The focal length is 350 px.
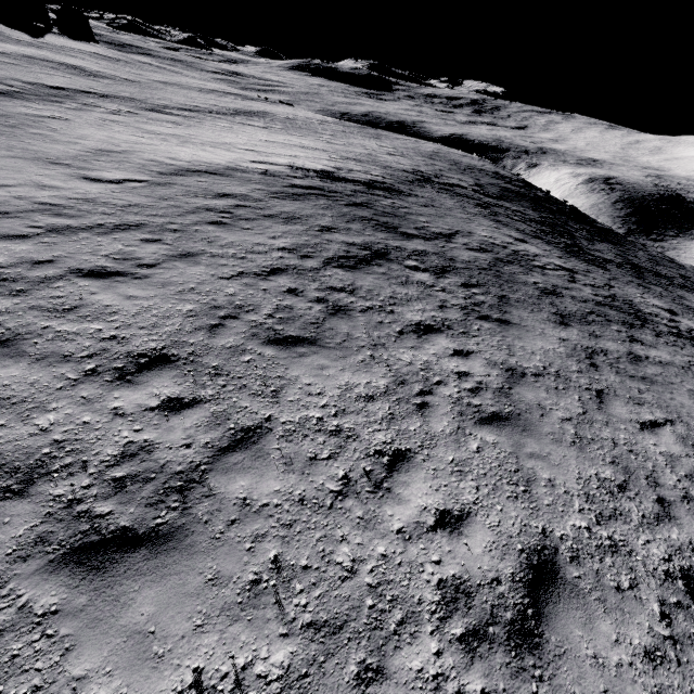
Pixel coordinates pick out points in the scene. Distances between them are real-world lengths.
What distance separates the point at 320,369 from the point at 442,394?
235cm

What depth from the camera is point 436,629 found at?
11.6 ft

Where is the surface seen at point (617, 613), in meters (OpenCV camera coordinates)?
(3.16, 3.10, 4.05)

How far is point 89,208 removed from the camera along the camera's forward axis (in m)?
9.66

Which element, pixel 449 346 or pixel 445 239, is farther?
pixel 445 239

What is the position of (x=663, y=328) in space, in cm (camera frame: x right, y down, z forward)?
(1287, -77, 1413)

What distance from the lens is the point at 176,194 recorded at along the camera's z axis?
11.8 metres

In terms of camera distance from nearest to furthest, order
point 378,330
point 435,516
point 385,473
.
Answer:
1. point 435,516
2. point 385,473
3. point 378,330

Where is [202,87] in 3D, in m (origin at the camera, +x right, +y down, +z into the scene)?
(-18.49, -33.17, 44.31)

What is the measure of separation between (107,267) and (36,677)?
7027 millimetres

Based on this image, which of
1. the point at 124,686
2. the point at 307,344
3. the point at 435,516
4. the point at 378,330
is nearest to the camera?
the point at 124,686

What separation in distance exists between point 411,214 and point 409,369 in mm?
11730

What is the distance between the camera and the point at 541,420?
21.6 feet

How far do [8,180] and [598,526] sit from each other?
53.6ft

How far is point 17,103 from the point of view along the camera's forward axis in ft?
58.6

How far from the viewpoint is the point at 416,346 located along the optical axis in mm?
7656

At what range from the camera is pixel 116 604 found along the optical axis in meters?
3.20

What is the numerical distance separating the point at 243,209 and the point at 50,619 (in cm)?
1140

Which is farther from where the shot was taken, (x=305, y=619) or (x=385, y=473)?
(x=385, y=473)

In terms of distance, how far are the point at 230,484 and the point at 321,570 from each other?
4.83 ft

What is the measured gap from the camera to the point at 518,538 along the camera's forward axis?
4.50m

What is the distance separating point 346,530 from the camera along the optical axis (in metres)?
4.12

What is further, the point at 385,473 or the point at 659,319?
the point at 659,319
